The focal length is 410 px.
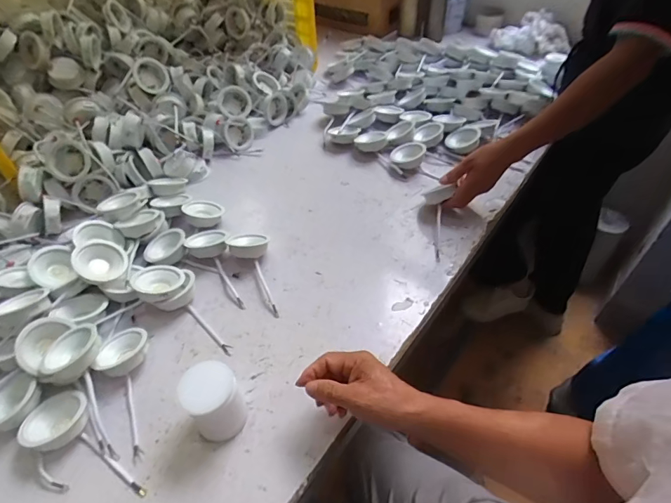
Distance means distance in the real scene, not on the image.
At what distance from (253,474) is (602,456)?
0.344 meters

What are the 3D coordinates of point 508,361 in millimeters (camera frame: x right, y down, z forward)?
(591, 375, 1391)

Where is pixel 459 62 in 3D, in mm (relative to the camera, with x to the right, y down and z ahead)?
(339, -516, 1116)

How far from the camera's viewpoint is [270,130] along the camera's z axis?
3.148 ft

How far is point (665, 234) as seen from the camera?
1.100 metres

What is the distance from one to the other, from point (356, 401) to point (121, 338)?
0.339 metres

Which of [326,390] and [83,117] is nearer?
[326,390]

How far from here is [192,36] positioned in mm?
1105

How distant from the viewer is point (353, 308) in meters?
0.595

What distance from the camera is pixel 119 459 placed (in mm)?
462

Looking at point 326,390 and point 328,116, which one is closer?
point 326,390

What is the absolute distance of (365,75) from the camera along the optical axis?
112.0 cm

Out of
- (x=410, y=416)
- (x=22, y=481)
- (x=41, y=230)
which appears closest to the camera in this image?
(x=410, y=416)

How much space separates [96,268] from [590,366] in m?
1.133

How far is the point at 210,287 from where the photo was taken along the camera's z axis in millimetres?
631

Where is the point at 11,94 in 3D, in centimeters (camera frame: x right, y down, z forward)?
(-68.3, -33.1, 86.0)

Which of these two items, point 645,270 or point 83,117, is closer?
point 83,117

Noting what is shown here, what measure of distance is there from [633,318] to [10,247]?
1.648 metres

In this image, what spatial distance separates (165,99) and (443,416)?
808mm

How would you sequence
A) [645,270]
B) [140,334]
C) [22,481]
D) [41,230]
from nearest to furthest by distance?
[22,481] < [140,334] < [41,230] < [645,270]

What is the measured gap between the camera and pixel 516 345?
1386 millimetres

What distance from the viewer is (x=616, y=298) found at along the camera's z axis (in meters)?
1.293

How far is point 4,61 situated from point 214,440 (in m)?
0.904
